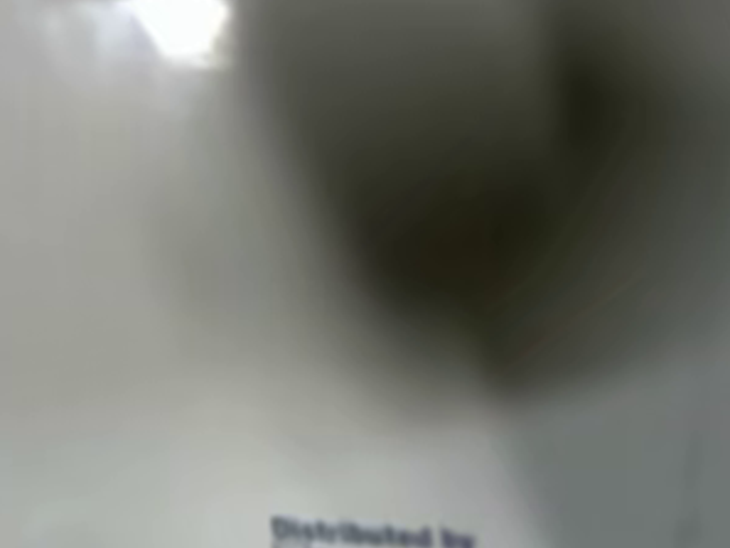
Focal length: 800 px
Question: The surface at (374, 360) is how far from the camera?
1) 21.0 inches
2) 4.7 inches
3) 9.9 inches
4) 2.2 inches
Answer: 2

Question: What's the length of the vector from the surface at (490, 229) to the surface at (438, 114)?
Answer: 0.7 inches

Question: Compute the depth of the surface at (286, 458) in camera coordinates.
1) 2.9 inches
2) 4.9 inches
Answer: 2

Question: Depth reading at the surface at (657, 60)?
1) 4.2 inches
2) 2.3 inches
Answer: 1

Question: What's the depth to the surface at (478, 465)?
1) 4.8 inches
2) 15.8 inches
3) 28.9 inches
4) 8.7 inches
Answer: 1

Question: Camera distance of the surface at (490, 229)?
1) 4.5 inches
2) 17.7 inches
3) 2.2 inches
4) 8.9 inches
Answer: 1

